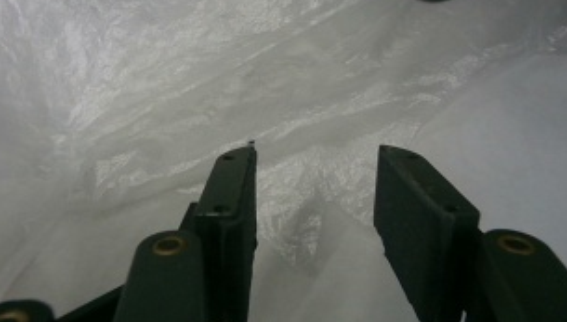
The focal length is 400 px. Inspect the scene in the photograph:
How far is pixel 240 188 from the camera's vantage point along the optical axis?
3.30 inches

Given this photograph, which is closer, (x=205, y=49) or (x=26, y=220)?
(x=26, y=220)

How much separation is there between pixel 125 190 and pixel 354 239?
82 millimetres

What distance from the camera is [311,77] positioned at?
158 mm

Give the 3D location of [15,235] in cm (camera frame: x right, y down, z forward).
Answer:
(-9.4, 2.6, 14.0)

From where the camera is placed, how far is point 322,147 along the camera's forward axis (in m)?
0.15

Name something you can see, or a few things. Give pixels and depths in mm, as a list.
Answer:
- bag (171,67): 163 mm

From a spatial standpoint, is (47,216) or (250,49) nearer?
(47,216)

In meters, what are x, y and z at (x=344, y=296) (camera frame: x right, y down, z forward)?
(0.019, 0.042, 0.126)

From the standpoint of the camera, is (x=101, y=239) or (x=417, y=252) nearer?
(x=417, y=252)

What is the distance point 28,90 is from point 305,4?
0.12 meters

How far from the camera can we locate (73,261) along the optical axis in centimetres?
13.6

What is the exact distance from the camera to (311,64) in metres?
0.16

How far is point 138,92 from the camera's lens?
159 mm

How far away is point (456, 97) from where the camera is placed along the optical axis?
152mm

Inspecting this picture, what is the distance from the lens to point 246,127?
151 mm

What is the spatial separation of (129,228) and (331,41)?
106 millimetres
